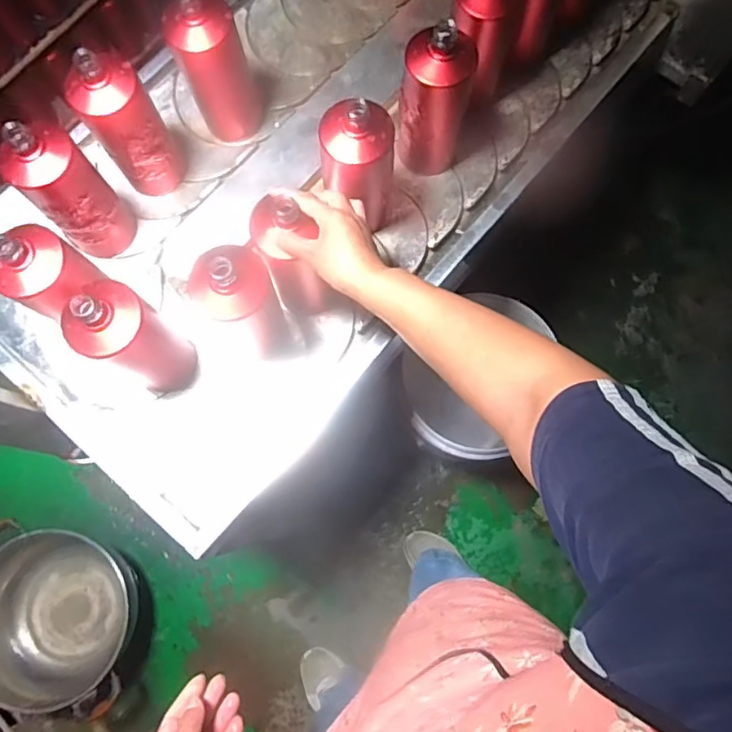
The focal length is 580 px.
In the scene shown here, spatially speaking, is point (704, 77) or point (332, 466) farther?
point (332, 466)

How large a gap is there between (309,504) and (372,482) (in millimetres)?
151

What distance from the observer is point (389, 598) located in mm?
1284

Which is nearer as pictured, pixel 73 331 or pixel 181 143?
pixel 73 331

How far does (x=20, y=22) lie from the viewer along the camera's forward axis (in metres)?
1.278

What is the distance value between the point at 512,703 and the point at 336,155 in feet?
1.760

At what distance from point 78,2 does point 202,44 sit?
3.110 ft

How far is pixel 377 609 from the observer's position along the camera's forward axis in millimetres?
1273

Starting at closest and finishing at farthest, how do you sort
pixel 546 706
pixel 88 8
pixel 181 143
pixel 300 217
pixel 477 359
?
pixel 546 706
pixel 477 359
pixel 300 217
pixel 181 143
pixel 88 8

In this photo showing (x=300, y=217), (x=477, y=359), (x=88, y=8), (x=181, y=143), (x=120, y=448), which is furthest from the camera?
(x=88, y=8)

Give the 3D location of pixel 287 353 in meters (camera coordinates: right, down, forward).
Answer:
(-0.103, -0.017, 0.764)

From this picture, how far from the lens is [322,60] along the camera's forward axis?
0.852 m

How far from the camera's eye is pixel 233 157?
820 millimetres

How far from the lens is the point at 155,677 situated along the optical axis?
129.1 centimetres

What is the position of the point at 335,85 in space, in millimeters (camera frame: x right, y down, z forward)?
(-44, -399, 833)

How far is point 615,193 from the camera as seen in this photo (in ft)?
4.807

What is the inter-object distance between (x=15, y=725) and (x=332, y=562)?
0.718 metres

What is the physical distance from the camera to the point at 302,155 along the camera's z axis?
81.1 cm

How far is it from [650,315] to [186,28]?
124.8 cm

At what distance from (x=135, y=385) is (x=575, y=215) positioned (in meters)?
1.194

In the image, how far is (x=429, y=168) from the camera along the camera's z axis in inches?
31.75

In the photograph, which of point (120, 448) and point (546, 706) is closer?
point (546, 706)

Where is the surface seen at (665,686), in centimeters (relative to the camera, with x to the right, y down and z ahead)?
(11.1, 11.9, 21.7)
